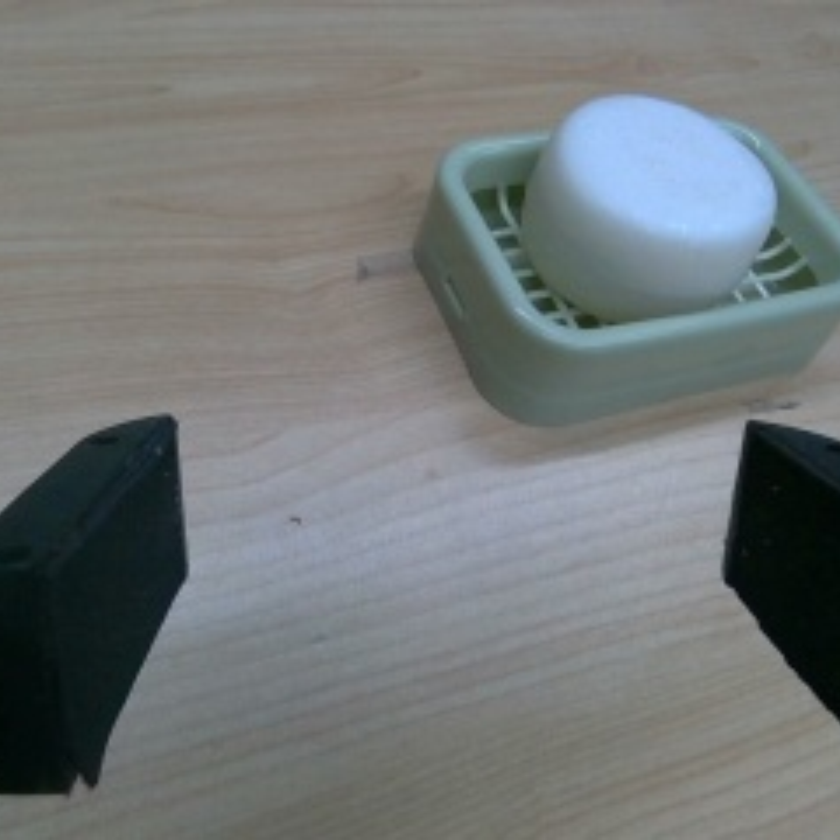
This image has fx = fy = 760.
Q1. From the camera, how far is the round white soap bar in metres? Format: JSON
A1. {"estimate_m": 0.196}

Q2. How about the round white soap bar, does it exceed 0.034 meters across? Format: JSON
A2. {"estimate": true}

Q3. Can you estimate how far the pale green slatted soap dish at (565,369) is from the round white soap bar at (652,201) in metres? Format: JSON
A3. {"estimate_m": 0.049}

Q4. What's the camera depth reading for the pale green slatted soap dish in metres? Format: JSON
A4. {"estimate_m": 0.196}

